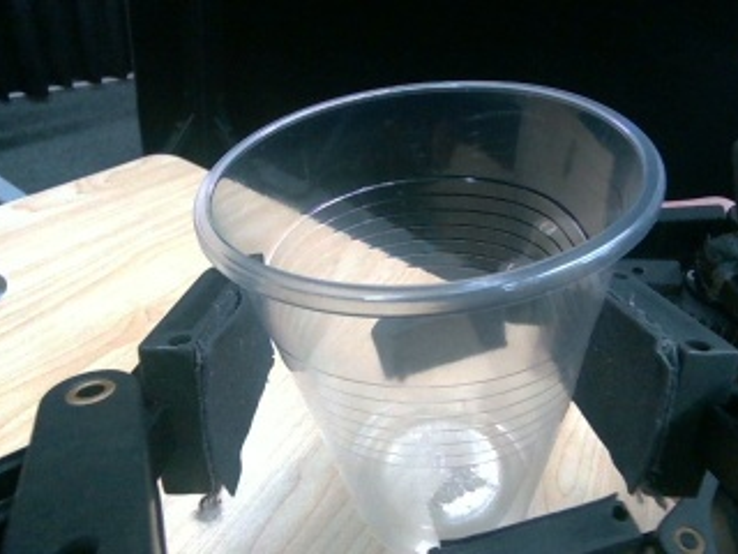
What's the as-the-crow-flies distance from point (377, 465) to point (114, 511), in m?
0.048 metres
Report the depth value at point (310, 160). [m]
0.118 metres
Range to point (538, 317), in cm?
6.8 centimetres
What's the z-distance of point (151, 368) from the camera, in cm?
7.3 centimetres
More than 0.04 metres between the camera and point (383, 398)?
yes
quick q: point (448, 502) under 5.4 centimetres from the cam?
no
